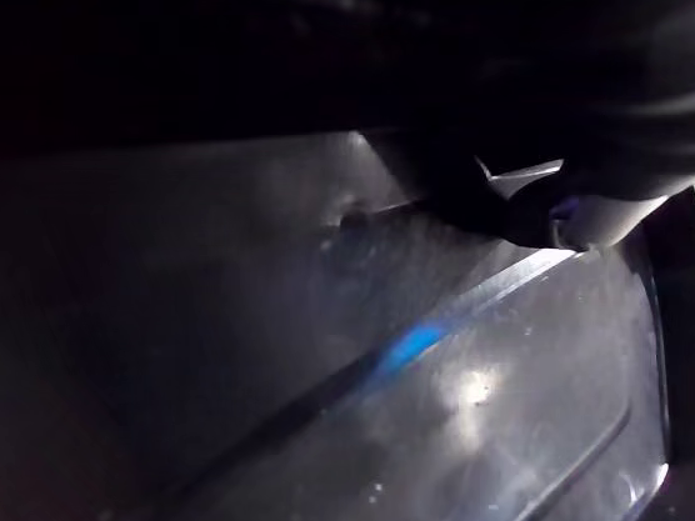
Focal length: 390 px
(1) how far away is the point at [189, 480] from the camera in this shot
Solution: 6.2 cm.
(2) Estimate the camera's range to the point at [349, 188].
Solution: 8.1 cm.
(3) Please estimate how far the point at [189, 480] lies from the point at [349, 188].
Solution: 6.0 cm.
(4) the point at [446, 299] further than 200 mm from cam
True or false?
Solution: False.
